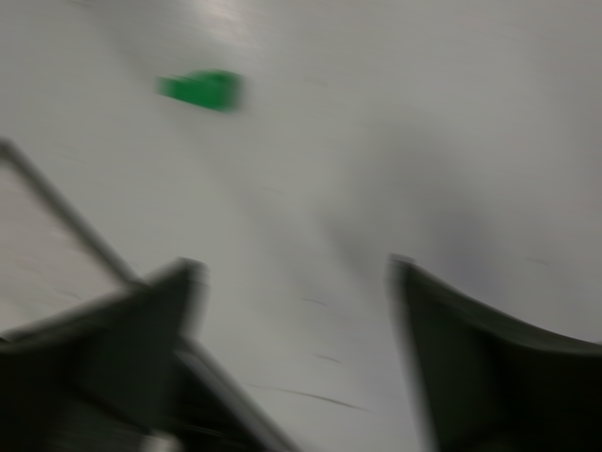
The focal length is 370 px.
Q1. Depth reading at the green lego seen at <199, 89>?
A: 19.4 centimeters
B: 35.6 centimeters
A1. A: 19.4 centimeters

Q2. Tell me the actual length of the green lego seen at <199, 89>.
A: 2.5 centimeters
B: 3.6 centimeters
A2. B: 3.6 centimeters

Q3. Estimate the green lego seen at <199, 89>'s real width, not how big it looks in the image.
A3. 1.6 centimeters.

